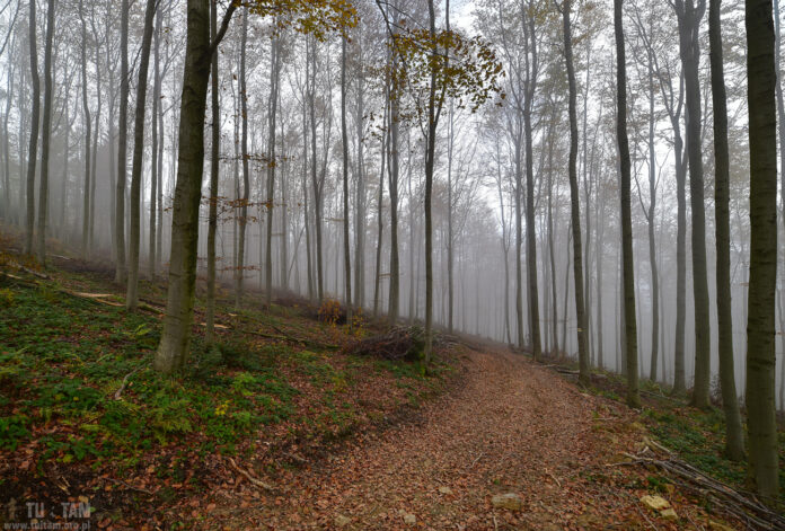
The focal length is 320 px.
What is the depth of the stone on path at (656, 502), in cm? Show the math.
Edge pixels: (642, 496), (669, 507)
Real size ≈ 33.1 cm
Size in pixels = √((669 − 642)² + (507 − 496)²) = 29 px
Distance from the camera = focal length × real size ÷ size in pixels = 320 × 33.1 ÷ 29 = 365.2 cm
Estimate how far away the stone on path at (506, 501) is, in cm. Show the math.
Edge pixels: (490, 498), (523, 503)
Real size ≈ 37.2 cm
Size in pixels = √((523 − 490)² + (503 − 498)²) = 33 px
Distance from the camera = focal length × real size ÷ size in pixels = 320 × 37.2 ÷ 33 = 360.7 cm
